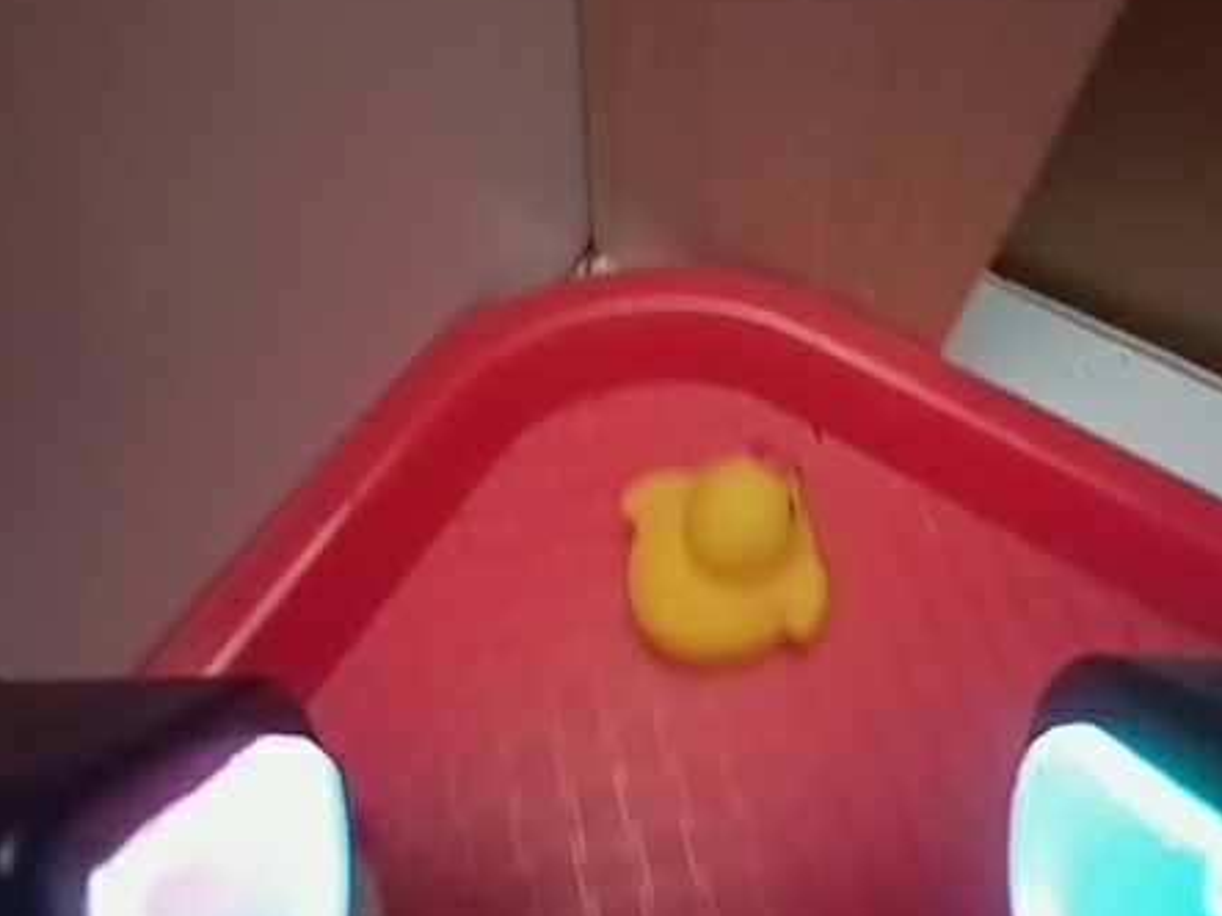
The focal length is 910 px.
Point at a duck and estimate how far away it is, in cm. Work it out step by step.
Location: (721, 558)
Endpoints: (704, 463), (742, 661)
Size in pixels = sqrt((742 - 704)^2 + (661 - 463)^2) = 202 px
Real size: about 3.3 cm
Depth = focal length * real size / size in pixels = 910 * 3.3 / 202 = 14.9 cm
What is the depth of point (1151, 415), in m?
0.186
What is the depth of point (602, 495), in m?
0.169
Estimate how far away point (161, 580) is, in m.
0.135
